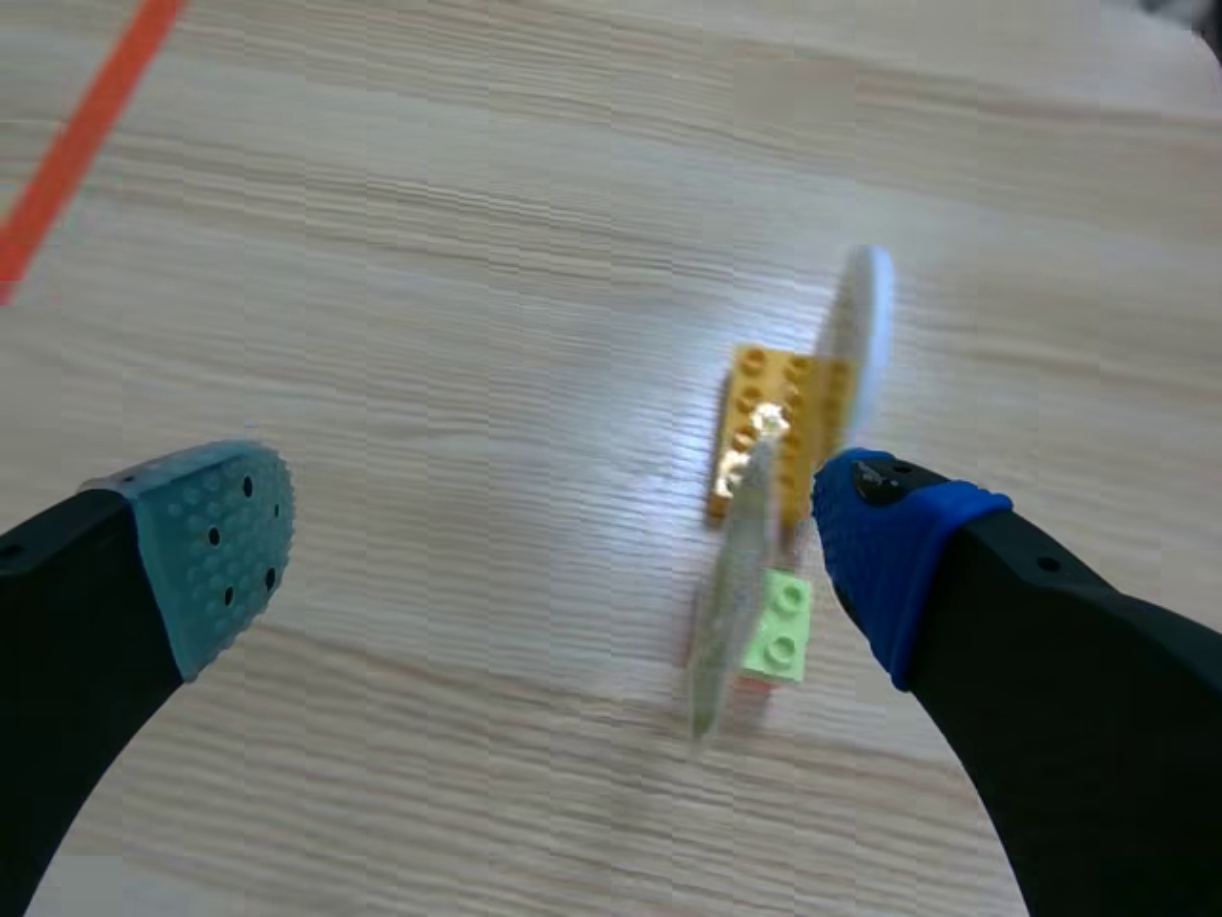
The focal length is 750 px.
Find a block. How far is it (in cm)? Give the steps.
Location: (778, 627)
Edges: (769, 678), (788, 569)
Apparent span = √((788 - 769)² + (678 - 569)²) = 111 px
Physical span ≈ 3.7 cm
Depth = focal length × physical span / apparent span = 750 × 3.7 / 111 = 25.0 cm
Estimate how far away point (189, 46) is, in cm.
36.1
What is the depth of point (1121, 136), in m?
0.392
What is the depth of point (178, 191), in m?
0.331
